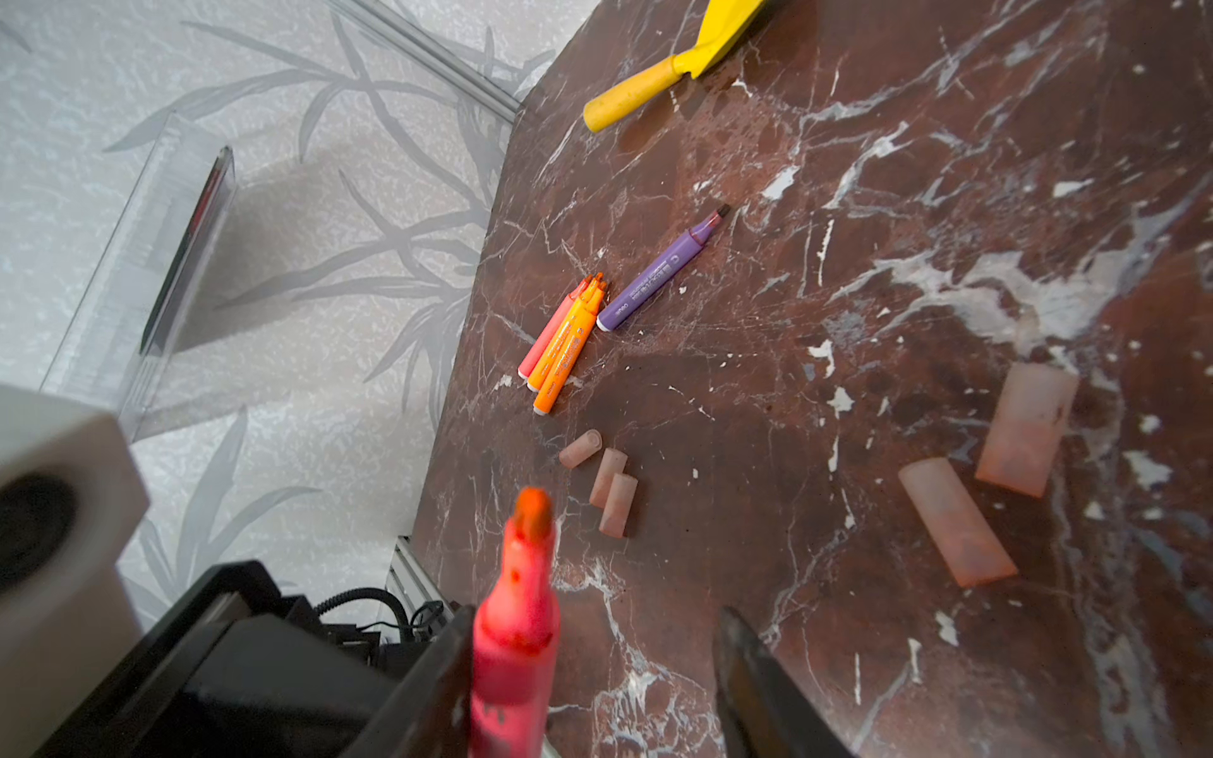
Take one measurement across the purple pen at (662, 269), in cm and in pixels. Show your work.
True size ≈ 12.1 cm
Endpoints: (599, 328), (729, 207)
Size in pixels = √((729 - 599)² + (328 - 207)²) = 178 px
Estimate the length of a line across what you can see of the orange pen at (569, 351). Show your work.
True size ≈ 11.4 cm
Endpoints: (544, 414), (595, 286)
Size in pixels = √((595 - 544)² + (414 - 286)²) = 138 px
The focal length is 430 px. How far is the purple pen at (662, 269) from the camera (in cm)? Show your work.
Distance from the camera = focal length × true size / size in pixels = 430 × 12.1 / 178 = 29.2 cm
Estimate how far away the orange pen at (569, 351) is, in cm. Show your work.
Distance from the camera = focal length × true size / size in pixels = 430 × 11.4 / 138 = 35.5 cm
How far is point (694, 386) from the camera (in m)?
0.255
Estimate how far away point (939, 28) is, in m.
0.189
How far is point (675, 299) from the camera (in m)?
0.289
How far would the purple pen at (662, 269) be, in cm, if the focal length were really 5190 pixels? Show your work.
Distance from the camera = focal length × true size / size in pixels = 5190 × 12.1 / 178 = 352.8 cm
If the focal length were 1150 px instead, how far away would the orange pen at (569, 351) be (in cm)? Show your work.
Distance from the camera = focal length × true size / size in pixels = 1150 × 11.4 / 138 = 95.0 cm
